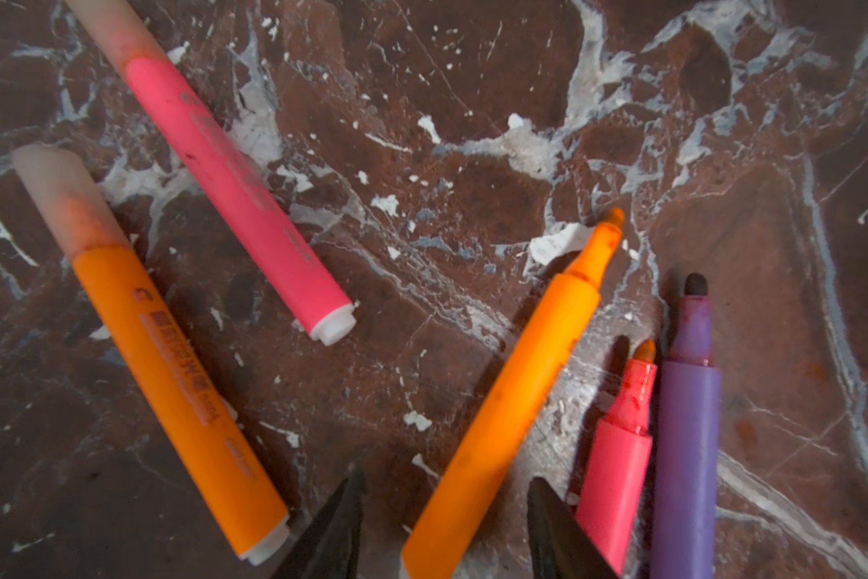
- closest to claw, the uncapped red-pink marker pen near (x=619, y=463) or the uncapped purple marker pen near (x=688, y=452): the uncapped red-pink marker pen
- closest to claw, the capped red-pink marker pen near (x=233, y=179) or the translucent pinkish-tan pen cap: the capped red-pink marker pen
- closest to claw, the capped orange marker pen near (x=170, y=379) or the uncapped orange marker pen near (x=517, y=379): the uncapped orange marker pen
